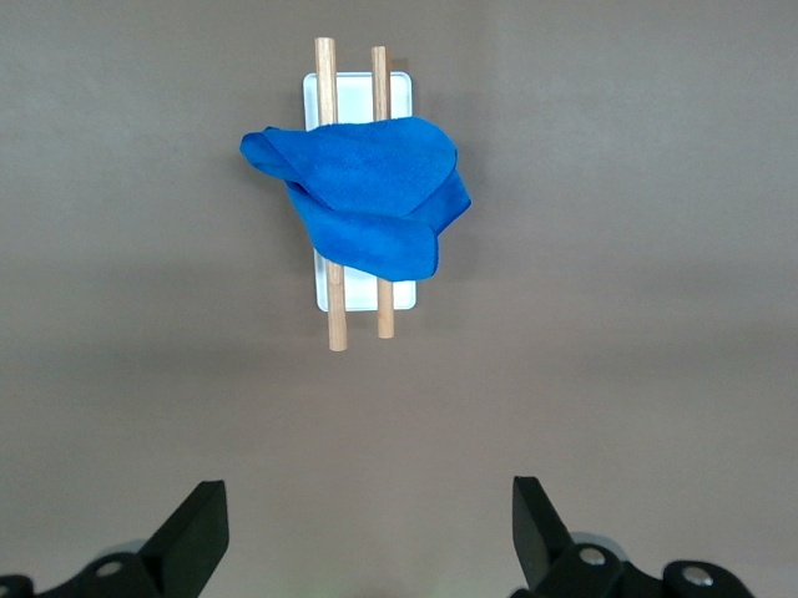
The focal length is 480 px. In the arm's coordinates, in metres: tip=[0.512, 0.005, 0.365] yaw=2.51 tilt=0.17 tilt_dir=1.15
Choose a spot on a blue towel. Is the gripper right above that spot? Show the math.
Blue towel: at (375, 187)
Spot straight below the gripper: (380, 299)
Error right in the image ≈ -0.001 m
Error up in the image ≈ 0.096 m
Image right, in the arm's axes = (cos(yaw), sin(yaw)) = (cos(2.51), sin(2.51)) = (-0.807, 0.590)
Image up, in the arm's axes = (-sin(yaw), cos(yaw)) = (-0.590, -0.807)
Move = error right · image right + error up · image up = -0.001 · (-0.807, 0.590) + 0.096 · (-0.590, -0.807) = (-0.056, -0.078) m
Goal = tip + move = (0.512, 0.005) + (-0.056, -0.078) = (0.456, -0.073) m
Distance to move = √((-0.056)² + (-0.078)²) = 0.096 m
Lined up (within 0.02 m)? 0.096 ≥ 0.02, so no
